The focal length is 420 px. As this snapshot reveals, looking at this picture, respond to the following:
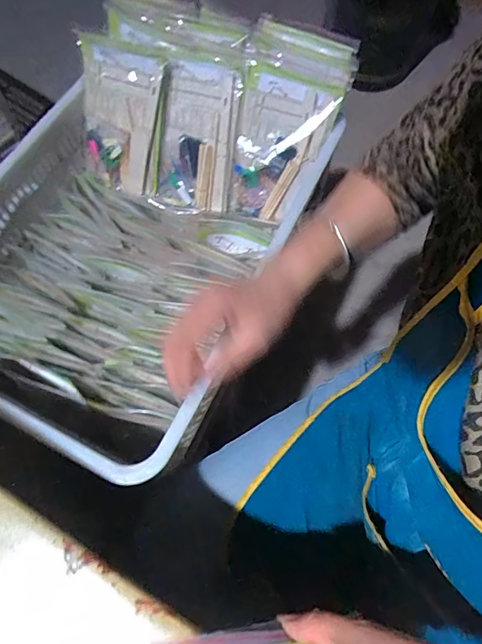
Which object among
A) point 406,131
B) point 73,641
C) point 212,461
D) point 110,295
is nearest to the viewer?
point 73,641

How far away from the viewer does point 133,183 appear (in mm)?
695

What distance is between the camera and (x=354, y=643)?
10.43 inches

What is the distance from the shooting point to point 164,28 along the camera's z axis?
23.97 inches

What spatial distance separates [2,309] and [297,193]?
1.571 ft

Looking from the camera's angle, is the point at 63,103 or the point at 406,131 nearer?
the point at 406,131

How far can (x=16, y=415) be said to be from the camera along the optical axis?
1.496 feet

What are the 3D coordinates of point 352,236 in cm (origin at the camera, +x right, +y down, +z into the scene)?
(11.0, -8.5, 41.2)

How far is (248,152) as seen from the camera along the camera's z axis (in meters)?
0.65

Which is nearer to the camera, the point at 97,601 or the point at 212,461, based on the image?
the point at 97,601

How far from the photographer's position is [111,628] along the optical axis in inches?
11.76

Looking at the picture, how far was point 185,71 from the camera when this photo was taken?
0.62m

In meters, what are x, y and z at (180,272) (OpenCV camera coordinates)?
(-0.093, -0.076, 0.645)

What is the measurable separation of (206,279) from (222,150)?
203 millimetres

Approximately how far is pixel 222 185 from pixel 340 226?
32.7 centimetres

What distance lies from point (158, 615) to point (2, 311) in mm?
487

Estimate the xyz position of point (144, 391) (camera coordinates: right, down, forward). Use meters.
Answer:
(-0.133, 0.095, 0.574)

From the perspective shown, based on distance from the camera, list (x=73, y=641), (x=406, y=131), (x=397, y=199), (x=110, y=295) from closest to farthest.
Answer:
(x=73, y=641) < (x=406, y=131) < (x=397, y=199) < (x=110, y=295)

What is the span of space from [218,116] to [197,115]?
0.105 feet

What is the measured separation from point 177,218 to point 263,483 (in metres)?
0.43

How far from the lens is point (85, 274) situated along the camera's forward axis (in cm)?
64.5

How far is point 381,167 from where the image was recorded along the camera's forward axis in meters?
0.41

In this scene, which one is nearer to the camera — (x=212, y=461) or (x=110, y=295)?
(x=212, y=461)
